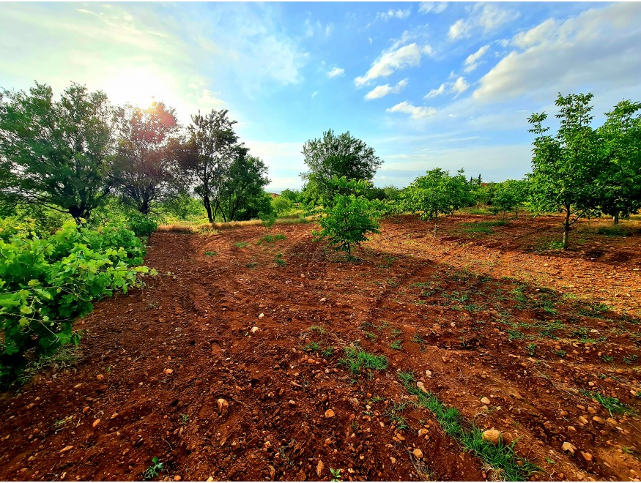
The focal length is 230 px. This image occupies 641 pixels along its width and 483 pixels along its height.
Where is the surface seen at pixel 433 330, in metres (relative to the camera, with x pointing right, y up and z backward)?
(2.04, -1.61, -4.23)

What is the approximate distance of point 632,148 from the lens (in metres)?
8.41

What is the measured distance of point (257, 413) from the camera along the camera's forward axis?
2.59 meters

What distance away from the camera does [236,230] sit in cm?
1795

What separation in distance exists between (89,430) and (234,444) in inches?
57.9

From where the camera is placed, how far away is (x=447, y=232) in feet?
47.5

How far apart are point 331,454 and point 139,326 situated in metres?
4.08

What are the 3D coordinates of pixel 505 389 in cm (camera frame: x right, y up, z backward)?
(232, -185, -292)

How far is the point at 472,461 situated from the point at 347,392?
4.26ft

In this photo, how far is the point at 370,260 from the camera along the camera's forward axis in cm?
882

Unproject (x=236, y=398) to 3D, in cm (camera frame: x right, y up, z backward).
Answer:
(-99, -186, -277)

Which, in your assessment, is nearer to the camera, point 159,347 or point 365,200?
point 159,347

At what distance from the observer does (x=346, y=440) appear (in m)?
2.29

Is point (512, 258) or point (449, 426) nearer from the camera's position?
point (449, 426)

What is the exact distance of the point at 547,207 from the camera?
873 cm

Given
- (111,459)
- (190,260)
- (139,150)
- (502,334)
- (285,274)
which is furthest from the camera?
(139,150)

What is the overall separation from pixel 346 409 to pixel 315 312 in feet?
7.66

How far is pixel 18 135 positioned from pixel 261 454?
20.8 m

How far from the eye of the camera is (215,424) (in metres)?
2.43

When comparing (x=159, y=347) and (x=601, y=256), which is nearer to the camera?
(x=159, y=347)

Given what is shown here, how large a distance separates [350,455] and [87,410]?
112 inches

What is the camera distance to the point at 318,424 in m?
2.47

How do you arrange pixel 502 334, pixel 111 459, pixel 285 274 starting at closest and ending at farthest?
1. pixel 111 459
2. pixel 502 334
3. pixel 285 274
